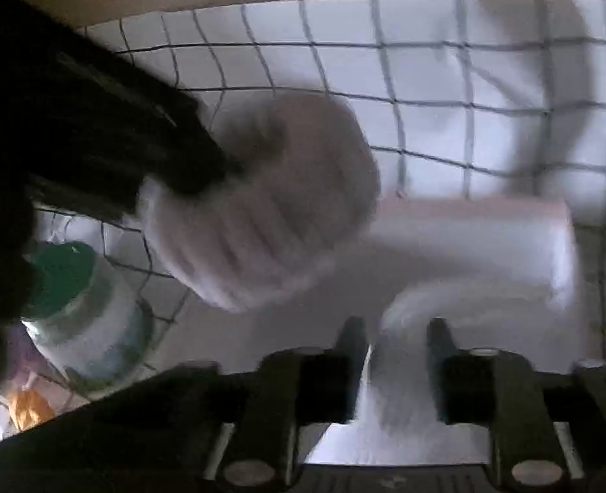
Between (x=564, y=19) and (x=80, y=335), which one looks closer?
(x=564, y=19)

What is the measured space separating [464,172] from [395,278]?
0.078 m

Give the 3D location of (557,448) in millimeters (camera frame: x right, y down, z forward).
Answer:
(34, 29, 58)

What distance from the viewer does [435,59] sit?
24.2 cm

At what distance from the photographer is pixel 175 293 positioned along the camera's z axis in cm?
35.9

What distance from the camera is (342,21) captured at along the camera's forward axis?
251mm

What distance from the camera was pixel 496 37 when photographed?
21.9 centimetres

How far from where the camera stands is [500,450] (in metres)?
0.060

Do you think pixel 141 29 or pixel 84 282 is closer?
pixel 84 282

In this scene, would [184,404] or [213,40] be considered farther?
[213,40]

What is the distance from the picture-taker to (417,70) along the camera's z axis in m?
0.251

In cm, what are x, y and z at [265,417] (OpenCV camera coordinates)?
(-0.7, 2.7, 7.4)

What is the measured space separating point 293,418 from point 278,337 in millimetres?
235

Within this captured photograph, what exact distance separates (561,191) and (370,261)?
0.125 m

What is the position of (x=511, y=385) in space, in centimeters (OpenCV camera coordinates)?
(3.6, 2.5, 7.9)

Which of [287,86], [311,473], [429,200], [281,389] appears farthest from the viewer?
[287,86]

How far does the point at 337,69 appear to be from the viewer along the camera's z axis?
0.279m

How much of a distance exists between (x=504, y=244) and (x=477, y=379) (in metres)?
0.190

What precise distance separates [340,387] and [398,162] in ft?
0.772

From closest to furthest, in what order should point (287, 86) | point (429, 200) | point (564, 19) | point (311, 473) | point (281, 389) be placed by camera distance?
point (311, 473) < point (281, 389) < point (564, 19) < point (429, 200) < point (287, 86)

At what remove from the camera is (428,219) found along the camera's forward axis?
26.6 cm

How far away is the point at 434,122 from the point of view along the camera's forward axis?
271mm

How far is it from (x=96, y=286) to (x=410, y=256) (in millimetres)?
194
